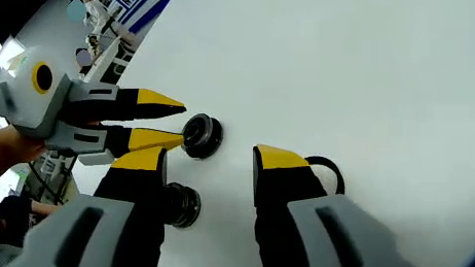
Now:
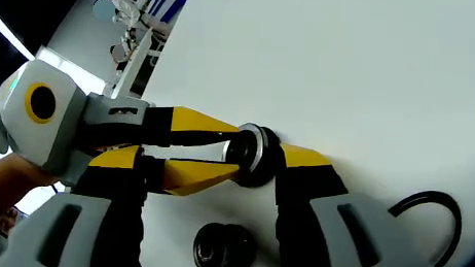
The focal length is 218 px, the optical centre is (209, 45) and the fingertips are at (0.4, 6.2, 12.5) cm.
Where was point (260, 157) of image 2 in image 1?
[208, 138]
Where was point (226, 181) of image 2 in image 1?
[176, 149]
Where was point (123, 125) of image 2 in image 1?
[101, 101]
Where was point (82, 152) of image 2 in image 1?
[67, 123]
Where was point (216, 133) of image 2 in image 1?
[168, 106]
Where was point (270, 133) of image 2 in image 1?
[216, 122]
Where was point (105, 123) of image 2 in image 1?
[86, 100]
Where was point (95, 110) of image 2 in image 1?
[77, 91]
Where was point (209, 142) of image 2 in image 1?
[163, 115]
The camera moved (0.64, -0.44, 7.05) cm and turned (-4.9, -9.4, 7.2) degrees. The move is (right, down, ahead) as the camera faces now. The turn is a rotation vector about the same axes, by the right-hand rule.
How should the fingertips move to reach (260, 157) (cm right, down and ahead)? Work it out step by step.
Same point in image 1: (208, 138)
Lens distortion: too large to triangulate
Estimated depth: about 11.7 cm
Right of the camera: about 3.0 cm
Down from the camera: about 6.7 cm
From the fingertips = (right, down, depth) - fingertips = (3.0, 6.7, 11.7) - (0.4, 6.2, 12.5) = (2.6, 0.5, -0.8) cm
Between the fingers? maybe
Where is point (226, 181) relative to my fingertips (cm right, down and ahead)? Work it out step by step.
Same point in image 1: (176, 149)
Lens distortion: too large to triangulate
Estimated depth: about 15.1 cm
Right of the camera: about 1.4 cm
Down from the camera: about 10.9 cm
From the fingertips = (right, down, depth) - fingertips = (1.4, 10.9, 15.1) - (0.4, 6.2, 12.5) = (1.0, 4.7, 2.6) cm
Between the fingers? no
